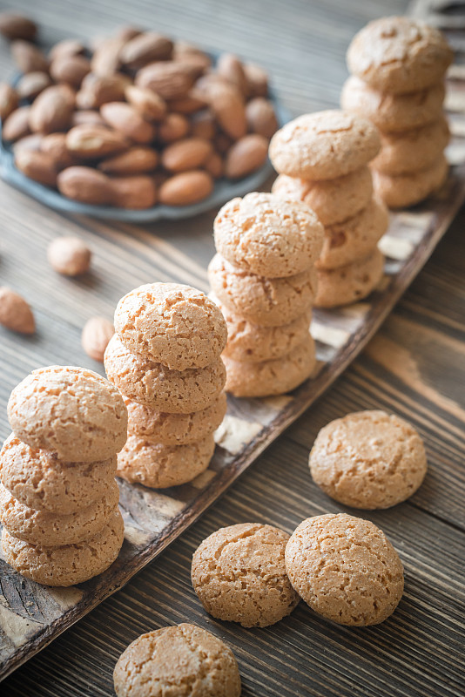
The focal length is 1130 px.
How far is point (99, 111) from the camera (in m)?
0.55
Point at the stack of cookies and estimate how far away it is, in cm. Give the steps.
Position in the image: (167, 381)
Opposite edges: (167, 283), (167, 485)
Size in pixels = 485 − 283 = 202 px
Real size ≈ 6.8 cm
Depth = focal length × real size / size in pixels = 1130 × 6.8 / 202 = 38.0 cm
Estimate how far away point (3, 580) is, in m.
0.38
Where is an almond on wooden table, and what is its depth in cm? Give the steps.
Position in the image: (97, 337)
Opposite edges: (94, 360), (100, 317)
Size in pixels = √((100 − 94)² + (360 − 317)²) = 43 px
Real size ≈ 1.8 cm
Depth = focal length × real size / size in pixels = 1130 × 1.8 / 43 = 47.3 cm
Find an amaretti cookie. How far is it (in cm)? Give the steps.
Position in the image: (345, 569)
Opposite edges: (295, 530), (394, 609)
Size in pixels = √((394 − 295)² + (609 − 530)²) = 127 px
Real size ≈ 4.2 cm
Depth = focal length × real size / size in pixels = 1130 × 4.2 / 127 = 37.4 cm
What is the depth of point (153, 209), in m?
0.52
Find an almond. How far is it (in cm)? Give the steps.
Position in the image: (94, 141)
Opposite edges: (66, 140), (128, 144)
Size in pixels = √((128 − 66)² + (144 − 140)²) = 62 px
Real size ≈ 2.8 cm
Depth = focal length × real size / size in pixels = 1130 × 2.8 / 62 = 51.0 cm
